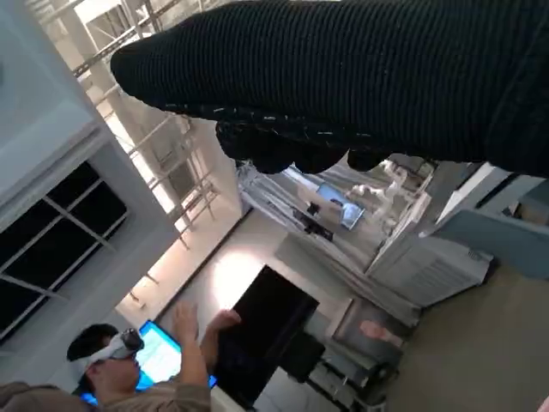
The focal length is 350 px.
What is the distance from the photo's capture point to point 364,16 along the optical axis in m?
0.061

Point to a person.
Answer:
[129, 377]

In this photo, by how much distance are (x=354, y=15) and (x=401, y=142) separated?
24 millimetres

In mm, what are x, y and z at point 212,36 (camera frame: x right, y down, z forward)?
(-13, -35, 72)

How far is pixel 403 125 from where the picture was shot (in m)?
0.062

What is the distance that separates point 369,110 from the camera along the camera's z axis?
0.063m

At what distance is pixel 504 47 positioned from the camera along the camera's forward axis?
0.052 m

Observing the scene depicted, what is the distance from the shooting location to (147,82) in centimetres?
8.3

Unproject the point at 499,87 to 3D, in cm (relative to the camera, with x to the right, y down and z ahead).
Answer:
(3.5, -1.8, 5.4)

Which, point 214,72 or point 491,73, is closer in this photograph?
point 491,73

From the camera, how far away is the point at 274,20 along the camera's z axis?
0.066m

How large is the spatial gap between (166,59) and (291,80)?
1.25 inches

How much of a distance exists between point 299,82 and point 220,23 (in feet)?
0.073

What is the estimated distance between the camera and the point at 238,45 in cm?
7.0

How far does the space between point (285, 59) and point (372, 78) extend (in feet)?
0.055

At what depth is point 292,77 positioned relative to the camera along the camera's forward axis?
0.217 feet
